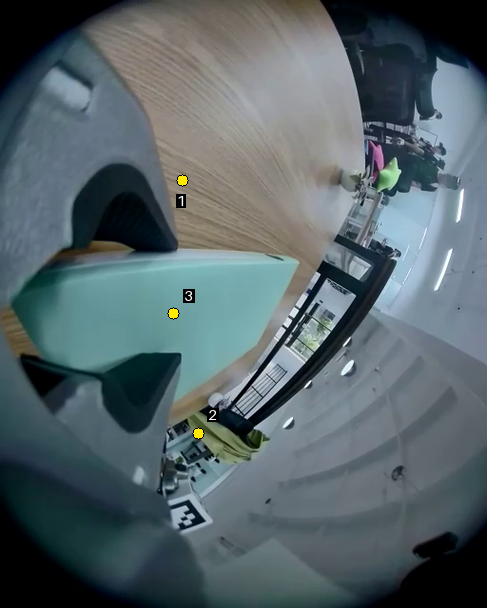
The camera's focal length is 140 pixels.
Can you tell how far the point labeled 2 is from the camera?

It's about 77.5 cm away.

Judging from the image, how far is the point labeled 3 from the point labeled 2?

I get 117.7 cm.

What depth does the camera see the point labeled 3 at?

It's roughly 9.0 cm from the lens.

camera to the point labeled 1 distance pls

Its depth is about 9.2 cm.

